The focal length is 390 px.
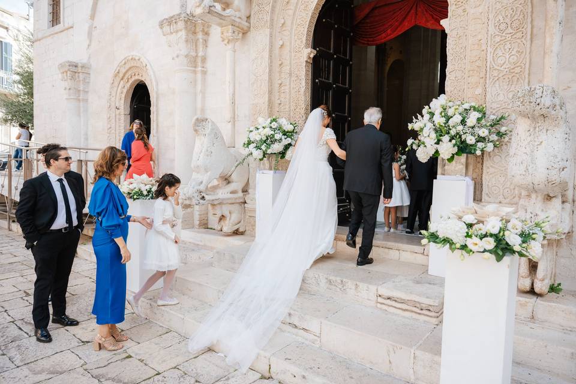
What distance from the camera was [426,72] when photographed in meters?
13.2

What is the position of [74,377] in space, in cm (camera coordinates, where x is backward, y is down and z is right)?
(-312, 149, -172)

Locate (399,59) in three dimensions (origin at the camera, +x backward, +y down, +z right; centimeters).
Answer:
(-1378, -471, 396)

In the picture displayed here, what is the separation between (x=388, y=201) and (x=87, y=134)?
9088 millimetres

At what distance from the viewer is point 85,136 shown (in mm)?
10500

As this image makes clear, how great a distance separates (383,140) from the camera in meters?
4.27

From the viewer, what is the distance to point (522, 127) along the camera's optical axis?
312 centimetres

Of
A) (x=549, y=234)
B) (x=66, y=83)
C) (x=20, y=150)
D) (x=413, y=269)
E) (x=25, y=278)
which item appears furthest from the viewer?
(x=20, y=150)

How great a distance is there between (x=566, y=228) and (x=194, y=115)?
19.9 ft

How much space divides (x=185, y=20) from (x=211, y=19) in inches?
46.4

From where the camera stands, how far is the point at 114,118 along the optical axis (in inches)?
384

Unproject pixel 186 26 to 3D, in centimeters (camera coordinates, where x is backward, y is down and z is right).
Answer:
(-708, -301, -185)

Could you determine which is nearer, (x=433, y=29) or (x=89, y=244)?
(x=89, y=244)

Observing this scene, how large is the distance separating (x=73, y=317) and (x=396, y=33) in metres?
6.03

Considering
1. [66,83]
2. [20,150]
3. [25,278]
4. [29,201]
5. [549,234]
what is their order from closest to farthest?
[549,234]
[29,201]
[25,278]
[66,83]
[20,150]

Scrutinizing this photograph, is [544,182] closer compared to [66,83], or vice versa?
[544,182]

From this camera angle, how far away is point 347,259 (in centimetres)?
480

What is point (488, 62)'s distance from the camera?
13.9ft

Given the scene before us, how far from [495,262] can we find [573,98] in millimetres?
2482

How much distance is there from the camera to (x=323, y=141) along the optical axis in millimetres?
4695

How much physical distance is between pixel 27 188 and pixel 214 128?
2.79 m

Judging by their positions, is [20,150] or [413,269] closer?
[413,269]

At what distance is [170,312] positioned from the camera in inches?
162
